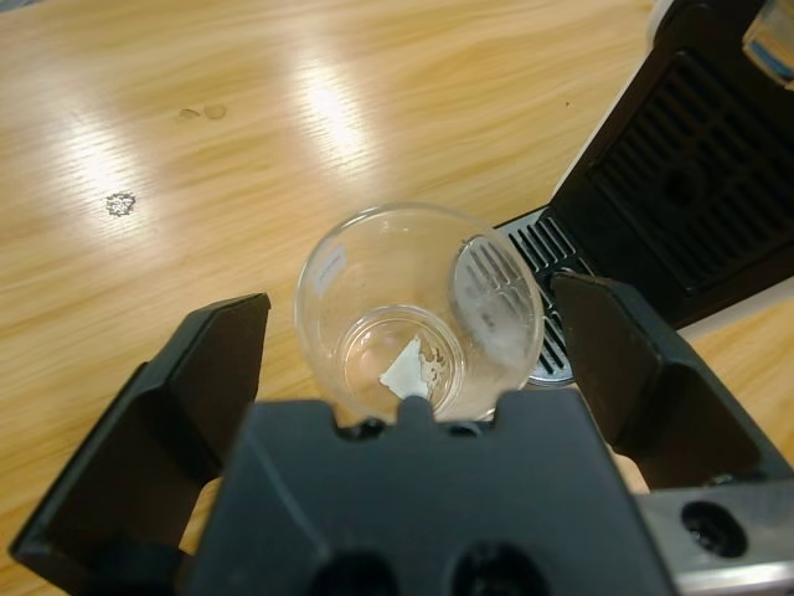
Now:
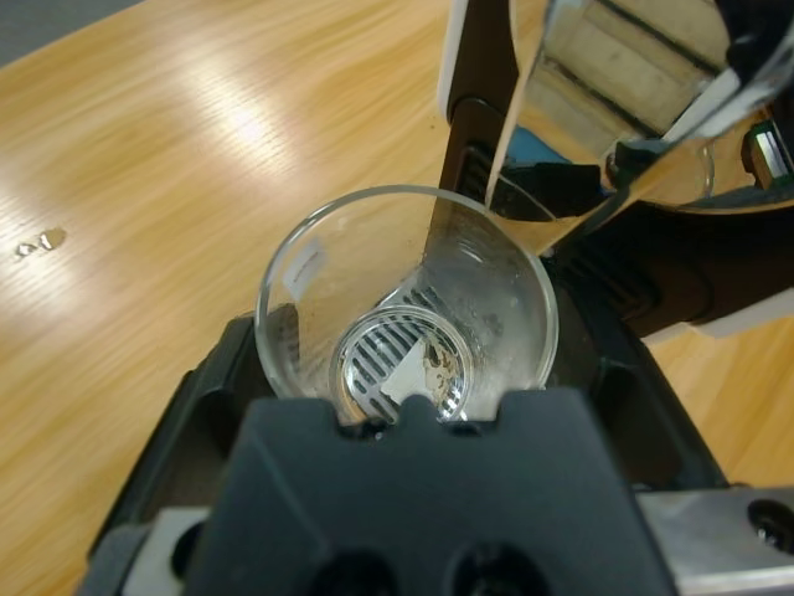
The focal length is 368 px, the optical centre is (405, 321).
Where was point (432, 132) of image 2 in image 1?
[566, 108]
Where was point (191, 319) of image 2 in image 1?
[320, 207]
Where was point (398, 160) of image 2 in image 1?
[530, 124]
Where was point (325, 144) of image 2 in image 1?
[466, 95]
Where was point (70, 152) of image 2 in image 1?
[241, 47]
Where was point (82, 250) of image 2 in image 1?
[237, 127]
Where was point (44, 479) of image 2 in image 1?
[161, 303]
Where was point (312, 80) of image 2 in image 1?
[463, 41]
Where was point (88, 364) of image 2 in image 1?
[224, 219]
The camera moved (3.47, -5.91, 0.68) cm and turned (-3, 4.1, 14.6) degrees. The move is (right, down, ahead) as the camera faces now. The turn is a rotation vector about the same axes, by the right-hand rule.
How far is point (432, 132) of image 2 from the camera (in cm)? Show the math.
Match in image 1: (566, 108)
Lens distortion: small
Without the rotation = (566, 108) rotated by (3, -4.1, -14.6) degrees = (480, 56)
Disparity in y = 56 - 132 = -76 px
Pixels from centre = 56 - 321 = -265 px
Depth = (focal length × move down - pixels from centre × move ahead) / disparity = (368 × (-5.91) - (-265) × 0.68) / (-76) = (-2174.88 - (-180.2)) / (-76) = -1994.68 / (-76) = 26.2 cm
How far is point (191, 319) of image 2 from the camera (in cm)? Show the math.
Match in image 1: (320, 207)
Lens distortion: small
Without the rotation = (320, 207) rotated by (3, -4.1, -14.6) degrees = (261, 213)
Disparity in y = 213 - 319 = -106 px
Pixels from centre = 213 - 321 = -108 px
Depth = (focal length × move down - pixels from centre × move ahead) / disparity = (368 × (-5.91) - (-108) × 0.68) / (-106) = (-2174.88 - (-73.44)) / (-106) = -2101.44 / (-106) = 19.8 cm
